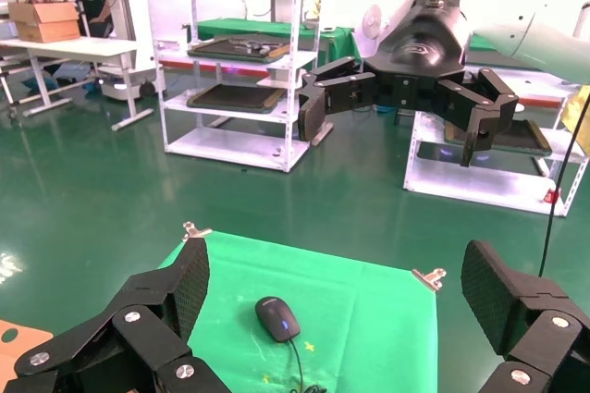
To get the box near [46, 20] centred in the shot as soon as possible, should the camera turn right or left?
Left
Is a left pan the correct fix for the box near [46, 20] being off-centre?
Yes
